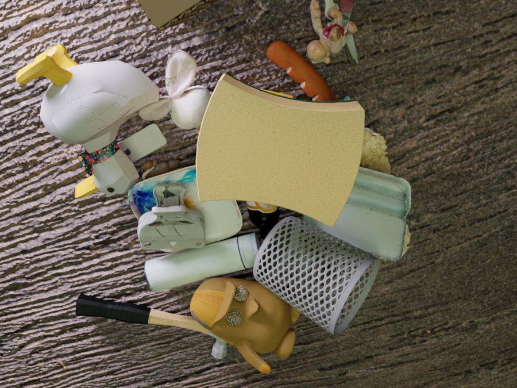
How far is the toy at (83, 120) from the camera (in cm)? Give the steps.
Edge pixels: (53, 46), (127, 191)
Physical size parallel to the image plane ≈ 27.7 cm
Apparent size = √((127 - 53)² + (191 - 46)²) = 163 px
Focal length ≈ 530 px
Depth = focal length × physical size / apparent size = 530 × 27.7 / 163 = 90.1 cm
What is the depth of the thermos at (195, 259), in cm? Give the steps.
Edge pixels: (145, 277), (258, 247)
Physical size parallel to the image plane ≈ 22.9 cm
Apparent size = √((258 - 145)² + (277 - 247)²) = 117 px
Depth = focal length × physical size / apparent size = 530 × 22.9 / 117 = 103.7 cm
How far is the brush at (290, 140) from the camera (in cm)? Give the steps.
Edge pixels: (199, 133), (359, 167)
Physical size parallel to the image plane ≈ 26.0 cm
Apparent size = √((359 - 199)² + (167 - 133)²) = 164 px
Depth = focal length × physical size / apparent size = 530 × 26.0 / 164 = 84.0 cm
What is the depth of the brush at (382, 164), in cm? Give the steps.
Edge pixels: (369, 128), (403, 256)
Physical size parallel to the image plane ≈ 25.0 cm
Apparent size = √((403 - 369)² + (256 - 128)²) = 132 px
Depth = focal length × physical size / apparent size = 530 × 25.0 / 132 = 100.4 cm
